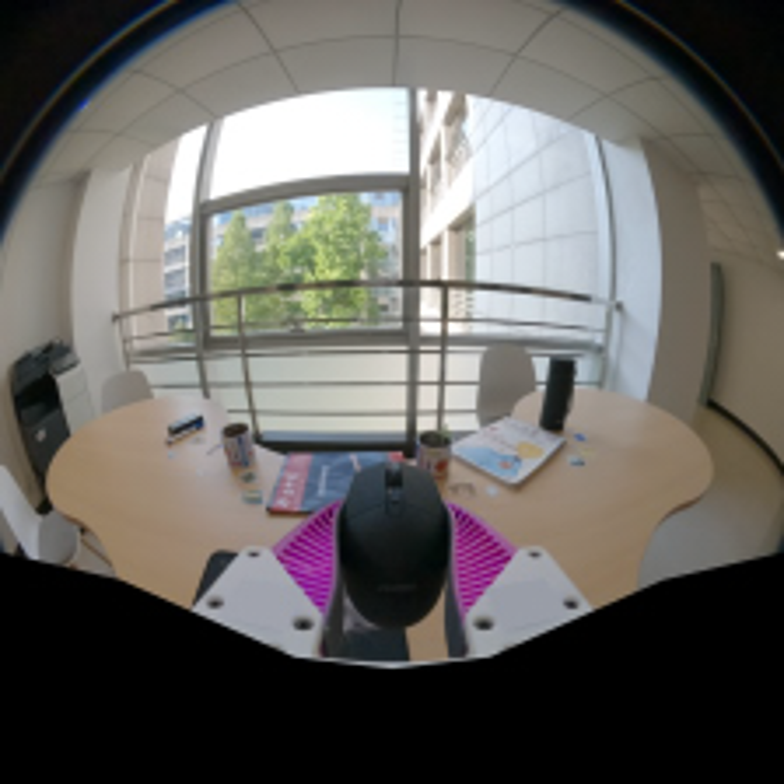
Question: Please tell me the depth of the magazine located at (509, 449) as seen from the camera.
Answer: 69.8cm

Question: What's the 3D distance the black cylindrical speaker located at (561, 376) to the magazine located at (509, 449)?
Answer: 25.9cm

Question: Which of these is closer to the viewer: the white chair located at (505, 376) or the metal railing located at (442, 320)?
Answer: the white chair

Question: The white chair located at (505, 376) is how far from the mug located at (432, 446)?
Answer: 108.2cm

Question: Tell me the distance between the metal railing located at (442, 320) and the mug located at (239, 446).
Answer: 146.9cm

